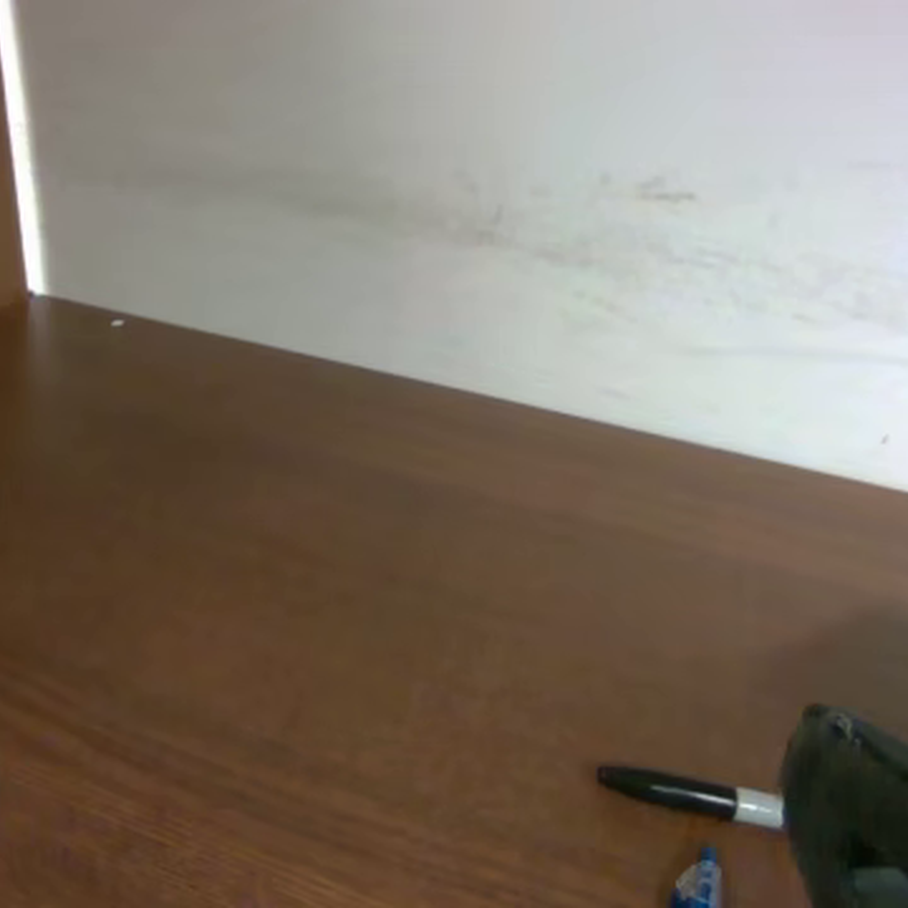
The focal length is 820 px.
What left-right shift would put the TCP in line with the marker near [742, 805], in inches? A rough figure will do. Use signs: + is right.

5

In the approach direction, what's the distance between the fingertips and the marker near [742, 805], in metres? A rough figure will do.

0.15

